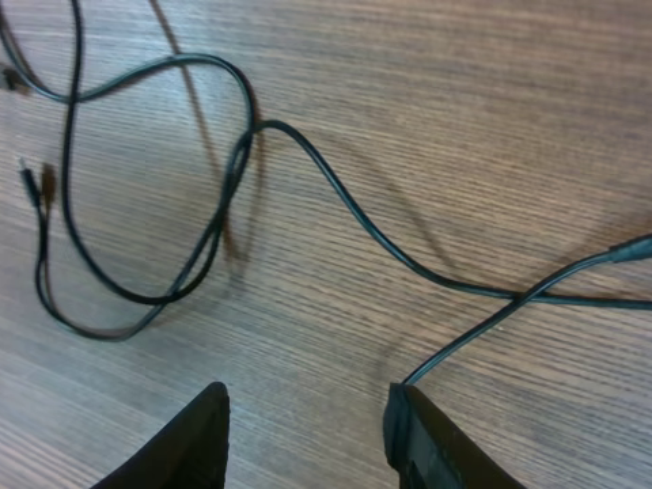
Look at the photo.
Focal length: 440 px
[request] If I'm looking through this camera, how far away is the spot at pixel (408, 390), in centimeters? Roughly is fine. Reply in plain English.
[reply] The range from the camera to the spot at pixel (408, 390) is 9 cm.
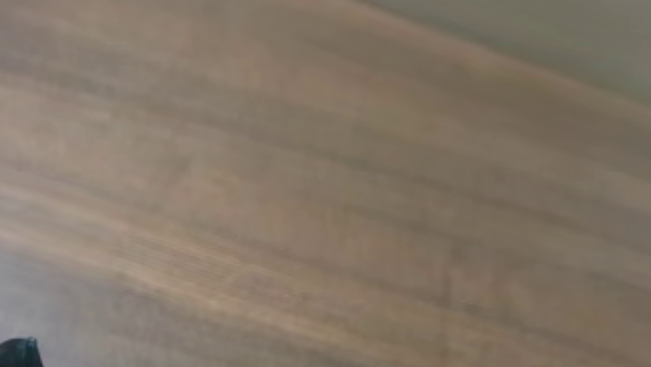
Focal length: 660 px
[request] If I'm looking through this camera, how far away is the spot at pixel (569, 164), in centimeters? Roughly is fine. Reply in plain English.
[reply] The range from the camera to the spot at pixel (569, 164) is 50 cm.
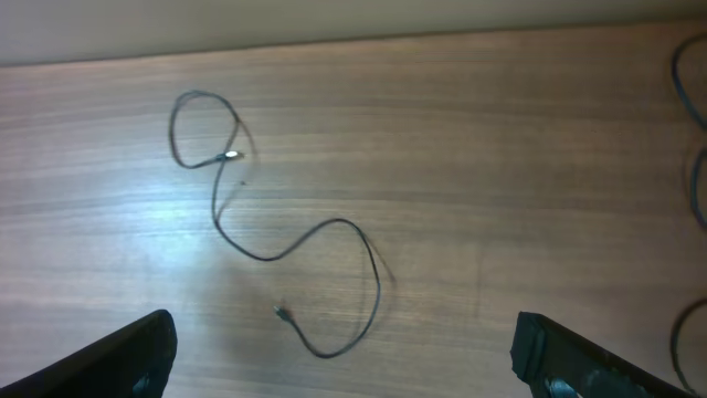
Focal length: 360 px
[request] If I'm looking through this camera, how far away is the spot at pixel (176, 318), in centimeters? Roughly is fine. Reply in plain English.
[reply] The range from the camera to the spot at pixel (176, 318) is 47 cm.
